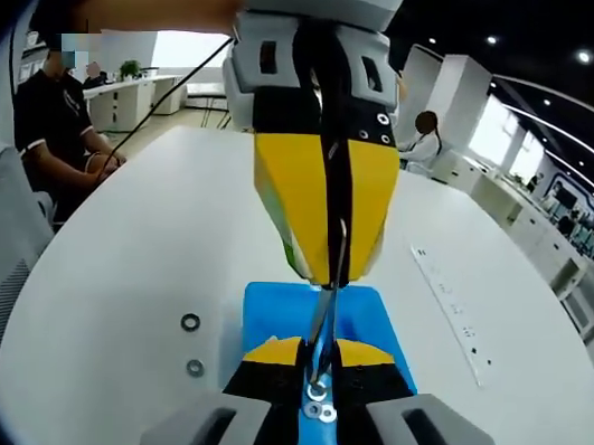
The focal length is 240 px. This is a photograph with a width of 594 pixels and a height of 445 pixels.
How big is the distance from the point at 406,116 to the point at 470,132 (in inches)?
49.16

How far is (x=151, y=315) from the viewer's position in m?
0.182

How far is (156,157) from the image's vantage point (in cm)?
44.2

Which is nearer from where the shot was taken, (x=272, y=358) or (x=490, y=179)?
(x=272, y=358)

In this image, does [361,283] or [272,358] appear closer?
[272,358]

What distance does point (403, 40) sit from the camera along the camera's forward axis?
1.227m

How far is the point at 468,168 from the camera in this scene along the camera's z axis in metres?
2.442

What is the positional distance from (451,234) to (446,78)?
4.161 m

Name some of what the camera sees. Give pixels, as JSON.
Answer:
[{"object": "tweezers", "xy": [327, 322]}]

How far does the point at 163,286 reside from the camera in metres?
0.213

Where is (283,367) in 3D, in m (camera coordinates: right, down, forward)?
(-0.006, 0.051, 0.073)

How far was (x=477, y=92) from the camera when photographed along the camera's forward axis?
2713 mm

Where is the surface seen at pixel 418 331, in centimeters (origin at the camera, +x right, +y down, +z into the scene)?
(14.3, 13.0, 23.3)

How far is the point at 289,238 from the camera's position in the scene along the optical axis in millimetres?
76

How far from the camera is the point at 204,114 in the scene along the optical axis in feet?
11.831

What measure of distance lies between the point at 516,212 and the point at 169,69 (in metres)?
5.956

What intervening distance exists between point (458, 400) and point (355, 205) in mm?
261

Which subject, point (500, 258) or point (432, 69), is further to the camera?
point (432, 69)
